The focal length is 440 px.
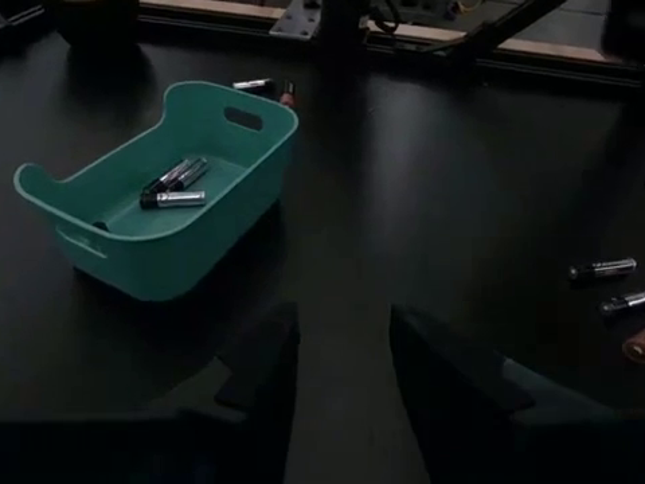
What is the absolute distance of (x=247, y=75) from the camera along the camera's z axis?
455 mm

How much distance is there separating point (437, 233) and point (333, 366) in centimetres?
12.9

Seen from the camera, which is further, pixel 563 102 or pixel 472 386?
pixel 563 102

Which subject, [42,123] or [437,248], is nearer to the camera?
[437,248]

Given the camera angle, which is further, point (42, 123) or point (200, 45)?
point (200, 45)

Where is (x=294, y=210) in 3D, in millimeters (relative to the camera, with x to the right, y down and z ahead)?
(-19, -22, 303)

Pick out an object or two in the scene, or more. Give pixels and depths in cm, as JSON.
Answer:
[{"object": "teal tray", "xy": [160, 188], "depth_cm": 29.1}]

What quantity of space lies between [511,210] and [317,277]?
0.162m

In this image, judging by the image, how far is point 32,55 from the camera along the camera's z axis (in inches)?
17.67

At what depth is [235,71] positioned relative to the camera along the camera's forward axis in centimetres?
46.1

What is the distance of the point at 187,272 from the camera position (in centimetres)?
22.3

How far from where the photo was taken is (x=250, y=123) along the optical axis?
313 mm

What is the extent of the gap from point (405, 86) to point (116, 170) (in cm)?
31.9

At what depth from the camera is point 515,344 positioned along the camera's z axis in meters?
0.238

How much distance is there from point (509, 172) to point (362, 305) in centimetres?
19.9

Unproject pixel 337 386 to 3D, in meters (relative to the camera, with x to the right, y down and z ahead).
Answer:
(0.007, 0.070, 0.210)

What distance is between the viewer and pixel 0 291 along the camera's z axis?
0.230 meters

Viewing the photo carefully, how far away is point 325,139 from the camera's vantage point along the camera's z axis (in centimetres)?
37.7
